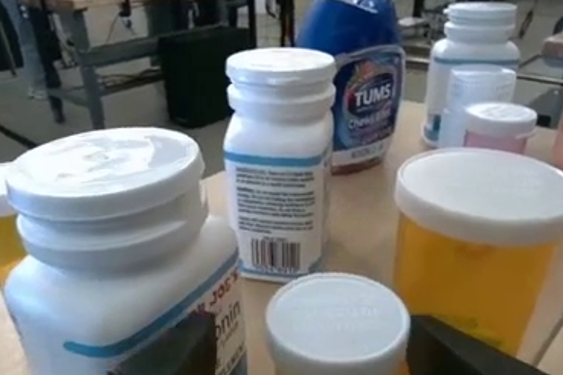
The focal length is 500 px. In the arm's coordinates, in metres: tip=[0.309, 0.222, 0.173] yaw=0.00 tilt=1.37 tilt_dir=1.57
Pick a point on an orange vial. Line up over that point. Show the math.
Orange vial: at (487, 256)
Where the gripper would land: (322, 338)
Gap right in the image ≈ 0.039 m
Gap up in the image ≈ 0.015 m
Image right, in the arm's axes = (cos(yaw), sin(yaw)) = (cos(0.00), sin(0.00)) = (1.000, 0.000)
Image up, in the arm's axes = (-sin(yaw), cos(yaw)) = (0.000, 1.000)
Move = gap right × image right + gap up × image up = 0.039 × (1.000, 0.000) + 0.015 × (0.000, 1.000) = (0.039, 0.015) m
Goal = tip + move = (0.309, 0.222) + (0.039, 0.015) = (0.348, 0.237) m
Length of the move = √(0.039² + 0.015²) = 0.042 m
Already lined up (within 0.02 m)? 0.042 ≥ 0.02, so no
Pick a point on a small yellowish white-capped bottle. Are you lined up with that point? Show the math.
Small yellowish white-capped bottle: at (337, 340)
Where the gripper would land: (322, 338)
Gap right in the image ≈ 0.001 m
Gap up in the image ≈ -0.017 m
Image right, in the arm's axes = (cos(yaw), sin(yaw)) = (cos(0.00), sin(0.00)) = (1.000, 0.000)
Image up, in the arm's axes = (-sin(yaw), cos(yaw)) = (0.000, 1.000)
Move = gap right × image right + gap up × image up = 0.001 × (1.000, 0.000) + (-0.017) × (0.000, 1.000) = (0.001, -0.017) m
Goal = tip + move = (0.309, 0.222) + (0.001, -0.017) = (0.310, 0.205) m
Length of the move = √(0.001² + (-0.017)²) = 0.017 m
Lined up (within 0.02 m)? 0.017 < 0.02, so yes
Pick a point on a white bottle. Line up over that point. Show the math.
White bottle: at (276, 157)
Where the gripper would land: (322, 338)
Gap right in the image ≈ -0.010 m
Gap up in the image ≈ 0.082 m
Image right, in the arm's axes = (cos(yaw), sin(yaw)) = (cos(0.00), sin(0.00)) = (1.000, 0.000)
Image up, in the arm's axes = (-sin(yaw), cos(yaw)) = (0.000, 1.000)
Move = gap right × image right + gap up × image up = -0.010 × (1.000, 0.000) + 0.082 × (0.000, 1.000) = (-0.010, 0.082) m
Goal = tip + move = (0.309, 0.222) + (-0.010, 0.082) = (0.299, 0.304) m
Length of the move = √((-0.010)² + 0.082²) = 0.083 m
Already lined up (within 0.02 m)? 0.083 ≥ 0.02, so no
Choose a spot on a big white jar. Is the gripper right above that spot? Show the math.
Big white jar: at (113, 264)
Where the gripper would land: (322, 338)
Gap right in the image ≈ -0.038 m
Gap up in the image ≈ -0.012 m, ignoring height (the point only appears above the landing spot because of the viewpoint)
Image right, in the arm's axes = (cos(yaw), sin(yaw)) = (cos(0.00), sin(0.00)) = (1.000, 0.000)
Image up, in the arm's axes = (-sin(yaw), cos(yaw)) = (0.000, 1.000)
Move = gap right × image right + gap up × image up = -0.038 × (1.000, 0.000) + (-0.012) × (0.000, 1.000) = (-0.038, -0.012) m
Goal = tip + move = (0.309, 0.222) + (-0.038, -0.012) = (0.271, 0.210) m
Length of the move = √((-0.038)² + (-0.012)²) = 0.040 m
Lined up (within 0.02 m)? 0.040 ≥ 0.02, so no
